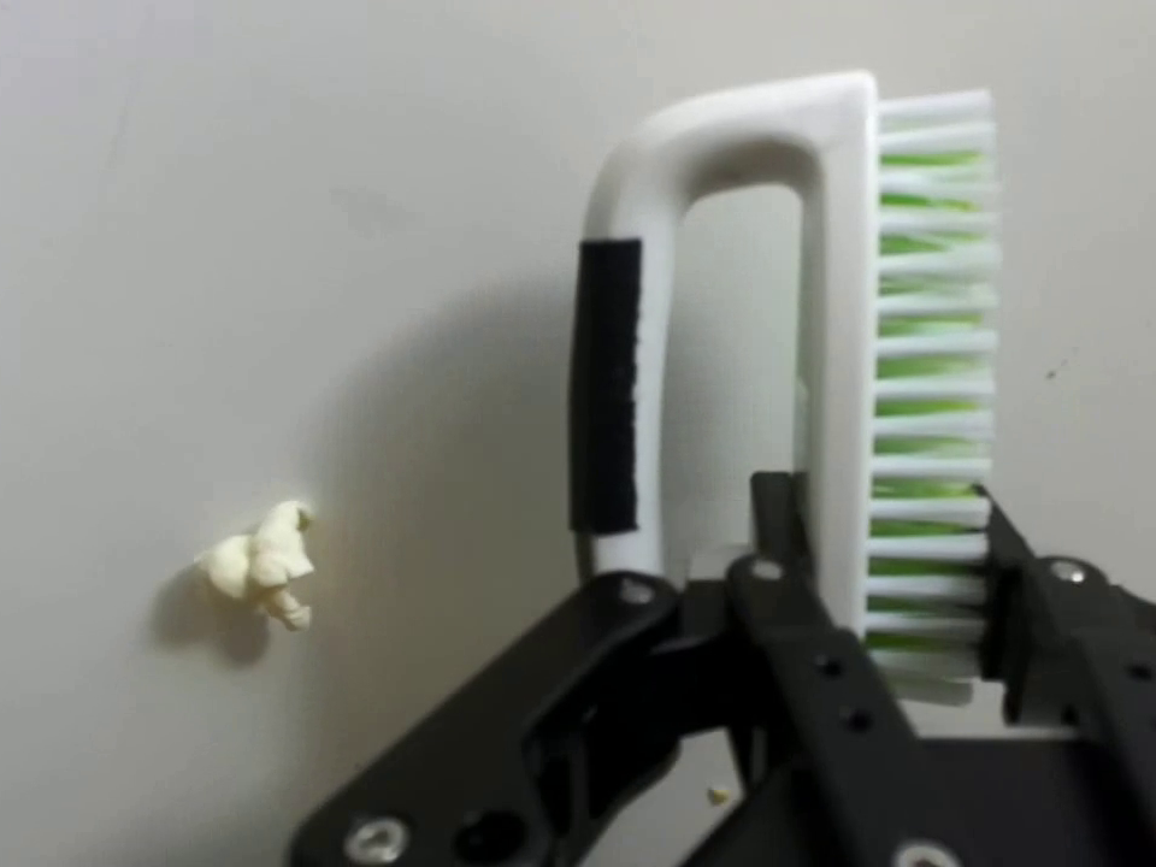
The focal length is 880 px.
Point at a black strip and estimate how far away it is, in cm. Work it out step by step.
Pixel: (601, 425)
Edges: (601, 534), (606, 241)
Size in the image = sqrt((606 - 601)^2 + (534 - 241)^2) = 293 px
Actual size: about 4.6 cm
Depth = focal length * actual size / size in the image = 880 * 4.6 / 293 = 13.8 cm
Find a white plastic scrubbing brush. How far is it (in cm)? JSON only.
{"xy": [884, 164], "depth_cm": 13.5}
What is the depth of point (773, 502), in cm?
15.4
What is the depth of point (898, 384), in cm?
13.2
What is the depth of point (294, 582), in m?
0.187
